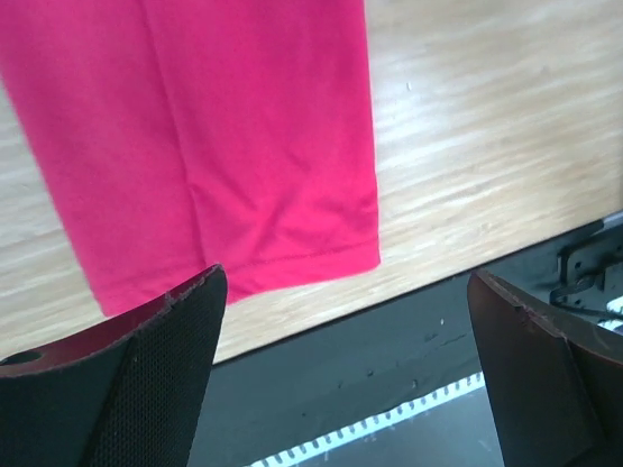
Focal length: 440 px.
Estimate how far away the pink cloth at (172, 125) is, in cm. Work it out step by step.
True span ≈ 18.1 cm
Edge pixels: (27, 136), (370, 112)
Span in pixels = √((370 − 27)² + (136 − 112)²) = 344 px
Depth = focal length × true span ÷ span in pixels = 440 × 18.1 ÷ 344 = 23.2 cm
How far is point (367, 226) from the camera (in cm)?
29.0
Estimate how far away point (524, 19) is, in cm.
26.7
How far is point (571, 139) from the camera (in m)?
0.31
